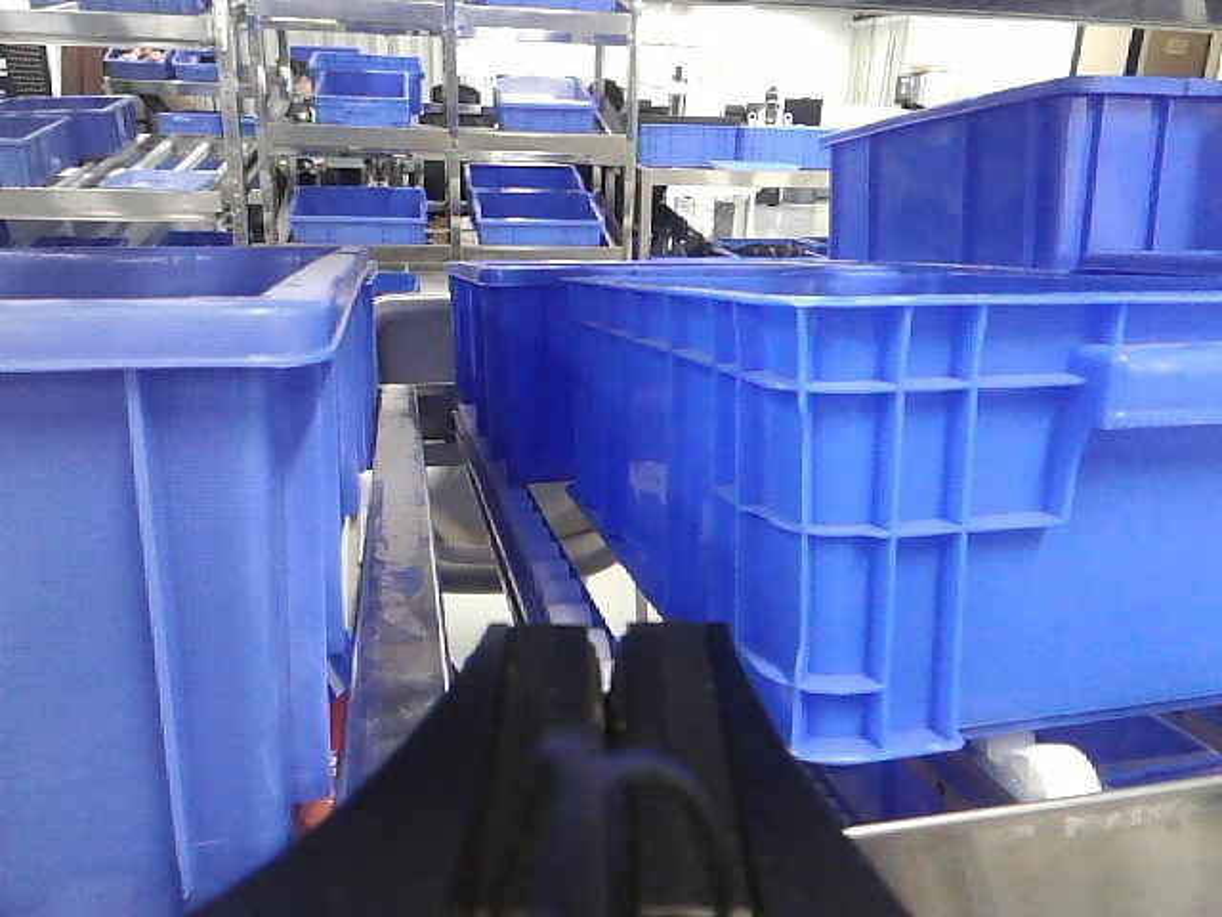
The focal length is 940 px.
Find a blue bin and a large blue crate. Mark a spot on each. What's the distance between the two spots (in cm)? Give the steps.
Blue bin: at (871, 472), depth ≈ 30.6 cm
Large blue crate: at (1045, 172), depth ≈ 83.8 cm
Gap across the image ≈ 38.8 cm
Depth gap = 83.8 - 30.6 = 53.2 cm
Straight-line distance = sqrt(gap across the image^2 + depth gap^2) = sqrt(38.8^2 + 53.2^2) = 65.8 cm
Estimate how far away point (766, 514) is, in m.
0.327
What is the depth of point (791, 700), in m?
0.320
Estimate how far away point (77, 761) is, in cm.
24.1
